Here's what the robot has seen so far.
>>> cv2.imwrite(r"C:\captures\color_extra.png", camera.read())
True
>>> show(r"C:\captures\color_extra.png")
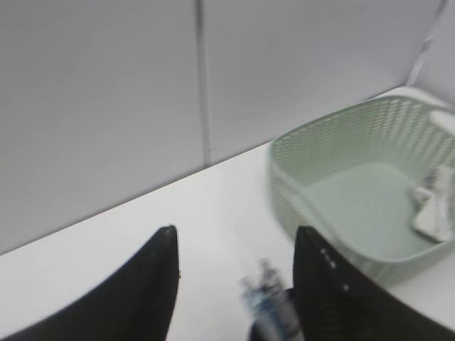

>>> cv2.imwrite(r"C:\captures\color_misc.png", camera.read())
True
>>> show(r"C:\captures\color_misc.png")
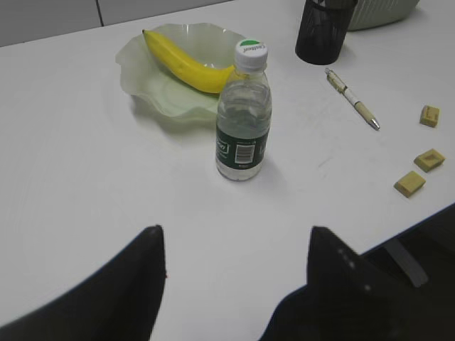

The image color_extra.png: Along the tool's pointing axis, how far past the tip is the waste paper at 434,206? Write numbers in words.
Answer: two hundred twenty-six millimetres
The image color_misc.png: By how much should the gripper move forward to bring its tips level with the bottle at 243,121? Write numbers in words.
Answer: two hundred fifty millimetres
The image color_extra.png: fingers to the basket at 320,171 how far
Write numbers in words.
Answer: three hundred eighteen millimetres
